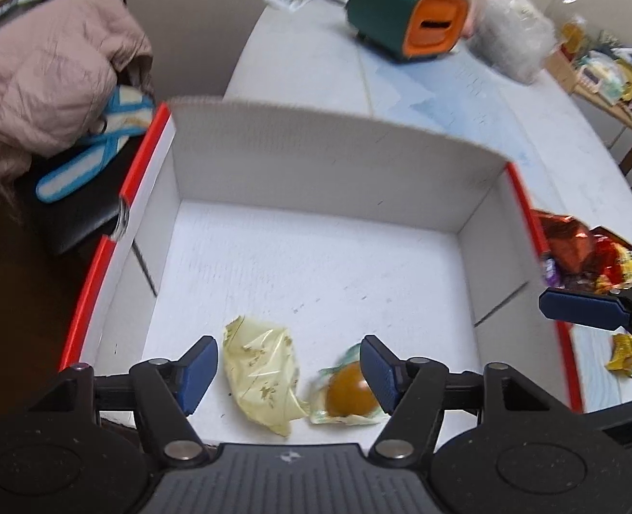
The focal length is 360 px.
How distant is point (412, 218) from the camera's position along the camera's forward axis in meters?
0.33

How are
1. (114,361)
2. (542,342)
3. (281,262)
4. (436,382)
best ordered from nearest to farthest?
(436,382)
(114,361)
(542,342)
(281,262)

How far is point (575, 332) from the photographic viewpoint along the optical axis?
314mm

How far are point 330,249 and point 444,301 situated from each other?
0.362ft

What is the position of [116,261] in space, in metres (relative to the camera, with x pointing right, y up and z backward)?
(-0.103, -0.002, -0.167)

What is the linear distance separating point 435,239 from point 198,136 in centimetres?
23.3

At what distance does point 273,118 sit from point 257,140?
0.90 inches

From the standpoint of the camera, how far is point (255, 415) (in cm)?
19.4

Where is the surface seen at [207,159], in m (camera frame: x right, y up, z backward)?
(-0.086, 0.078, -0.272)

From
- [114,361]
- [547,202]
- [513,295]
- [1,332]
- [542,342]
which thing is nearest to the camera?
[114,361]

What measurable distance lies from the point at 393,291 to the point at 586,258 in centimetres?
22.8

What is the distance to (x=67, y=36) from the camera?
21.64 inches

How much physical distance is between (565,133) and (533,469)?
749 mm

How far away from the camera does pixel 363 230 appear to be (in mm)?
327

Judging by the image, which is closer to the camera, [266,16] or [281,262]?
[281,262]

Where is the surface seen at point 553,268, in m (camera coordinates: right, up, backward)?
(0.268, -0.013, -0.343)

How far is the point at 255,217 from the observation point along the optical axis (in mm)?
313

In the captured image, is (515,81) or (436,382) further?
(515,81)

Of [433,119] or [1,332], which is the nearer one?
[433,119]

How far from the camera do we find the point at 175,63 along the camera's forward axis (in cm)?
101.3

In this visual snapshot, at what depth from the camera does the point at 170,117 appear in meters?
0.23

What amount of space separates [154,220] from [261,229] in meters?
0.10

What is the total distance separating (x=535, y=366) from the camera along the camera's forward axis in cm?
20.6
